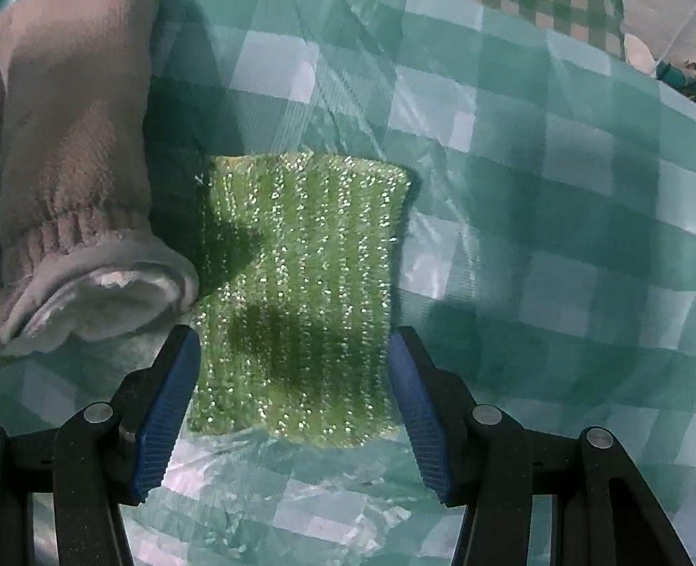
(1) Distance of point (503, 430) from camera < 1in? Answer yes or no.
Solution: no
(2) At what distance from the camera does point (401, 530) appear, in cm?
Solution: The distance between the lens and point (401, 530) is 15.5cm.
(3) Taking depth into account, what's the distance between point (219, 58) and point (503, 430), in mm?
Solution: Between point (219, 58) and point (503, 430), the distance is 166mm.
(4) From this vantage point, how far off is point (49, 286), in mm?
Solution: The distance between the lens and point (49, 286) is 82mm.
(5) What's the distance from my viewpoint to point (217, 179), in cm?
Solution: Along the camera's viewing axis, point (217, 179) is 13.1cm out.
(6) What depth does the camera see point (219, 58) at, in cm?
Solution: The range from the camera to point (219, 58) is 14.6cm.
